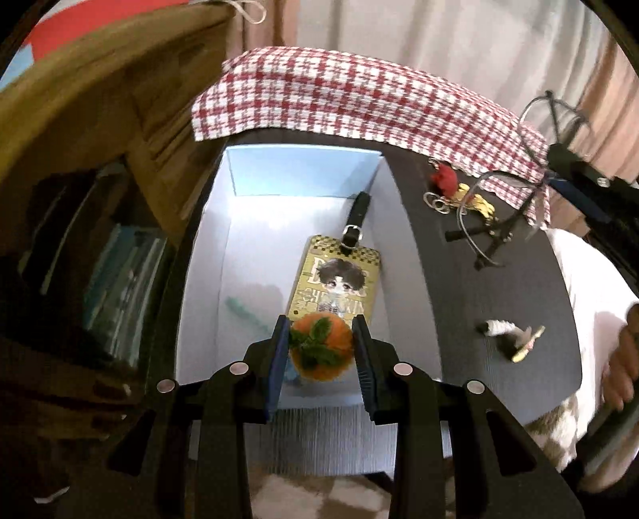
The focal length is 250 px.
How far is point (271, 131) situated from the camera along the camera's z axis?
0.341 meters

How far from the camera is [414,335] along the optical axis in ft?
0.535

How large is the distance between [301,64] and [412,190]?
9.09 inches

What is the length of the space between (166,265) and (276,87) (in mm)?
365

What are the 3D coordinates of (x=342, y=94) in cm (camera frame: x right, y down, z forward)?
(3.3, -23.5, 29.4)

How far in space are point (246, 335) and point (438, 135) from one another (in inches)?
15.89

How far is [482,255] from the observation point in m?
0.268

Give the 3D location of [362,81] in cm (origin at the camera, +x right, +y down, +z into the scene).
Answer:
(6.0, -24.6, 27.3)

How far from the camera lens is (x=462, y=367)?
194 millimetres

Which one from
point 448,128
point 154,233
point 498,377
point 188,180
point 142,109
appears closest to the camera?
point 498,377

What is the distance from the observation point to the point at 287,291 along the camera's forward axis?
0.214 meters

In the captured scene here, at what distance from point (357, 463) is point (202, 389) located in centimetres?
15.8

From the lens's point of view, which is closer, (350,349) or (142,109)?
(350,349)

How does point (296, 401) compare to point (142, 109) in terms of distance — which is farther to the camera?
point (142, 109)

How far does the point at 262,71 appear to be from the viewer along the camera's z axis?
0.847 ft

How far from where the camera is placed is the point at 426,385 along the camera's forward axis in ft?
0.213

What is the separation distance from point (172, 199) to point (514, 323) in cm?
56.6

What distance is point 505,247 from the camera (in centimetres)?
28.4

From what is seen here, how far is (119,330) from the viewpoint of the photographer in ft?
0.891

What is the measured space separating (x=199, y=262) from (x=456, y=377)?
0.245 metres

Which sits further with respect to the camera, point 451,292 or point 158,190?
point 158,190

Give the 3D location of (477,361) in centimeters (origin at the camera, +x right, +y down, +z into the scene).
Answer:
(16.1, 10.3, 19.8)

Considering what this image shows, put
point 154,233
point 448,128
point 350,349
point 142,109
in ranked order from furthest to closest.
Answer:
point 154,233 > point 448,128 > point 142,109 > point 350,349
